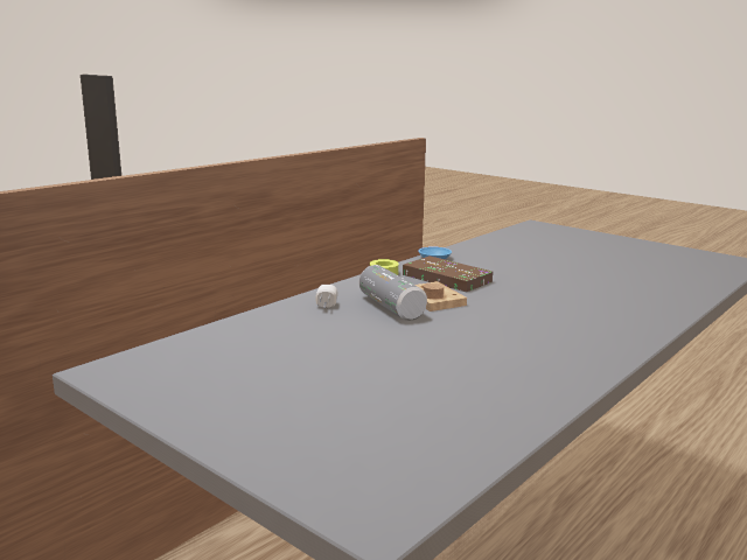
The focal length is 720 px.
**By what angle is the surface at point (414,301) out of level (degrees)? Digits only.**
90

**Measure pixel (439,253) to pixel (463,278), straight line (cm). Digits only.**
21.2

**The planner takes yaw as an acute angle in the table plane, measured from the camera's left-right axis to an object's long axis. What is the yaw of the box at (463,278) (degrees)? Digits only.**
42

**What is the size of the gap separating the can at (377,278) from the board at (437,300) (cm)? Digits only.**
2.1

